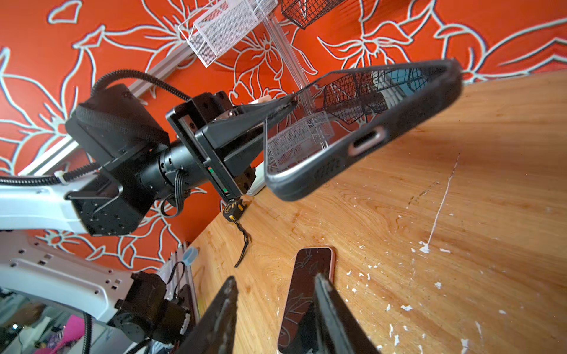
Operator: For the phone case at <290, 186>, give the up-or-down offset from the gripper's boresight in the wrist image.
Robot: Up 5.4 cm
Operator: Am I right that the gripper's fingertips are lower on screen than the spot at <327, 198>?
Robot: Yes
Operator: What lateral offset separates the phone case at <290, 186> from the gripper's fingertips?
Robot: Right 0.4 cm
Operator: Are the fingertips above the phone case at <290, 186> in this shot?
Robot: No
